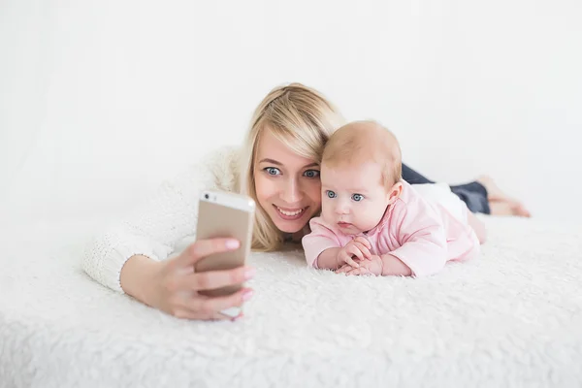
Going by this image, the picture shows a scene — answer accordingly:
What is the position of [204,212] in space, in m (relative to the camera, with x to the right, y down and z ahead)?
(-0.12, 0.03, 0.80)

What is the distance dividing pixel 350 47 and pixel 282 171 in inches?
53.2

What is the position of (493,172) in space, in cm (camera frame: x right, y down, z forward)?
(98, -11, 273)

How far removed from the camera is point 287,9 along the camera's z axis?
2281 mm

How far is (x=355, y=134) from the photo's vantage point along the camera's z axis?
1.13 meters

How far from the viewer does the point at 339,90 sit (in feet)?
8.11

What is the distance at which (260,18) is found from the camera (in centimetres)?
221

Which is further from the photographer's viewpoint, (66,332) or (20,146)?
(20,146)

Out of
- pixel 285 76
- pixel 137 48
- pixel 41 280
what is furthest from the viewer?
pixel 285 76

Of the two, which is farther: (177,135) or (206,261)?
(177,135)

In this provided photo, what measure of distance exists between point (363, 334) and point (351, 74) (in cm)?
188

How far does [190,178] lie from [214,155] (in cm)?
14

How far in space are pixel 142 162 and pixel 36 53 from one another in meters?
0.53

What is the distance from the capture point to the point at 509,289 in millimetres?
999

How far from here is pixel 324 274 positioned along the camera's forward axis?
3.63 feet

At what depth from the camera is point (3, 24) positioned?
1.50 m

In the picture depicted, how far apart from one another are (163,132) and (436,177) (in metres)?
1.46

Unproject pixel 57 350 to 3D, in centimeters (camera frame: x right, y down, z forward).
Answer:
(-32, 21, 77)

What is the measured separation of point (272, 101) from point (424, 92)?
1624 millimetres

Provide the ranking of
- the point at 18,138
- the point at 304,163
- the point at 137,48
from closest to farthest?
the point at 304,163, the point at 18,138, the point at 137,48

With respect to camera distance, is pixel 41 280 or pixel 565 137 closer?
pixel 41 280

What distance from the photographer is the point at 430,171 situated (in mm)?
2852

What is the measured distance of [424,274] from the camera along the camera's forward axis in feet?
3.59
